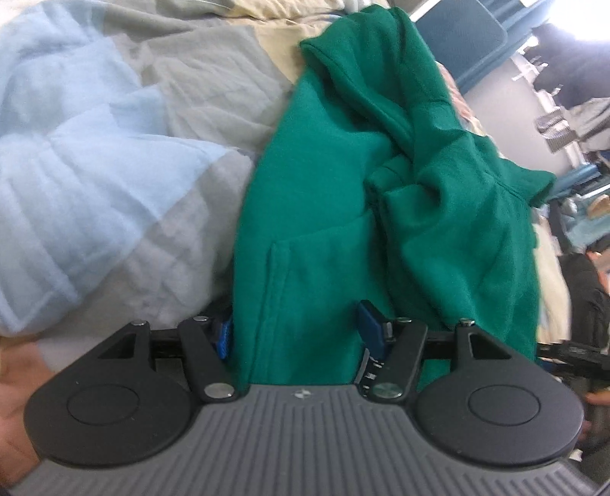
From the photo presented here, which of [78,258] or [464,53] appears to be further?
[464,53]

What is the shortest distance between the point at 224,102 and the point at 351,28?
23.9 cm

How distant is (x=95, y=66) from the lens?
0.135 metres

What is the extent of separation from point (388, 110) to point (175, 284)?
294mm

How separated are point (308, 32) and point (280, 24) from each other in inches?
1.89

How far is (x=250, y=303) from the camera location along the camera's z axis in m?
0.132

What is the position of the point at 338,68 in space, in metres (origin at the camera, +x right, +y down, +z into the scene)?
(0.039, -0.207, 0.290)

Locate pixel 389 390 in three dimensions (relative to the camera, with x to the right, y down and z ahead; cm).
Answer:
(2.1, 3.6, 6.2)

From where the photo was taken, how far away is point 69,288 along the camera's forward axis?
3.64 inches

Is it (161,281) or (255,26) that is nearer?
(161,281)

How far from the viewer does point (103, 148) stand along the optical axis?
11.2 centimetres

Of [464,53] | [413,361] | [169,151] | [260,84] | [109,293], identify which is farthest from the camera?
[464,53]

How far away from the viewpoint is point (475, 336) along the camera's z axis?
0.278 ft

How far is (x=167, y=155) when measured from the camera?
0.441 ft

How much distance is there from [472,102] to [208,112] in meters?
2.676

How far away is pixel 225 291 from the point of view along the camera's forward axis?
156mm

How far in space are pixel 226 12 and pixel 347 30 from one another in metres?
0.157

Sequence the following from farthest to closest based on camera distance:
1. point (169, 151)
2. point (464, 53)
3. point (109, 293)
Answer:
point (464, 53) → point (169, 151) → point (109, 293)

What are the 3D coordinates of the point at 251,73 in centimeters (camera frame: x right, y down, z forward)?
(-5.1, -16.6, 23.8)

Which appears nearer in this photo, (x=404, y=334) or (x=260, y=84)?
(x=404, y=334)

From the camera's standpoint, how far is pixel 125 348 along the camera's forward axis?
8.1 cm

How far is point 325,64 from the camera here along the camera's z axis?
29.3cm

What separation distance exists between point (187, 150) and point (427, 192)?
17.6 cm
